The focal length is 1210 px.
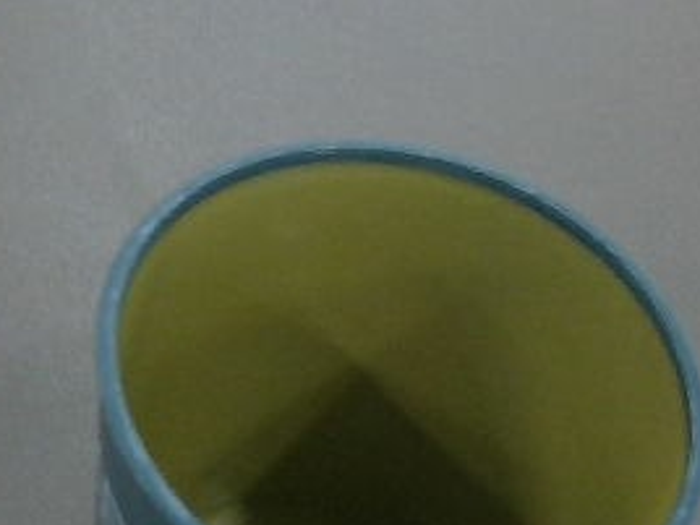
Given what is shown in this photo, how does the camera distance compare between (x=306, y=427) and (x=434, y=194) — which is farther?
(x=306, y=427)

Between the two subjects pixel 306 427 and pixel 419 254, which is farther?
pixel 306 427

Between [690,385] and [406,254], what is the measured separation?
0.168 ft

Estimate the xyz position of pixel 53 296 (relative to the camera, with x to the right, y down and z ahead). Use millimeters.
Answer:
(-67, 8, 276)

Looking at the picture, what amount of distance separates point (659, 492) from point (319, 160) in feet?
0.226

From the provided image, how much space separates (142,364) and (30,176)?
0.429 ft

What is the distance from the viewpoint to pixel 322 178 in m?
0.185

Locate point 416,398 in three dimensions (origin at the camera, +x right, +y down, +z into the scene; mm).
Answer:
(12, 24, 214)

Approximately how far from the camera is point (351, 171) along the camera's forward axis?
0.185 metres

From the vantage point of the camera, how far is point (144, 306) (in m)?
0.175

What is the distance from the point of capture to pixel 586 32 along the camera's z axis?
388mm

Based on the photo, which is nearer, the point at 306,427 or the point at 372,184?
the point at 372,184

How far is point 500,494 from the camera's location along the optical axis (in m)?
0.211

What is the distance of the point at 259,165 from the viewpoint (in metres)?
0.178

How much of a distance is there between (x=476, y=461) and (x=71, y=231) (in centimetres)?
12.4

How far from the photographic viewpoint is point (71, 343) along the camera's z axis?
0.880 feet

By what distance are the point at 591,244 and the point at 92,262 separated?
140 mm

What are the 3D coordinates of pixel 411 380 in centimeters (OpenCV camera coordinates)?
(1.1, 2.1, 21.2)

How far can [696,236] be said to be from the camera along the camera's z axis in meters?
0.336

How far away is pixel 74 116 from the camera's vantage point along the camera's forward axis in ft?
1.034
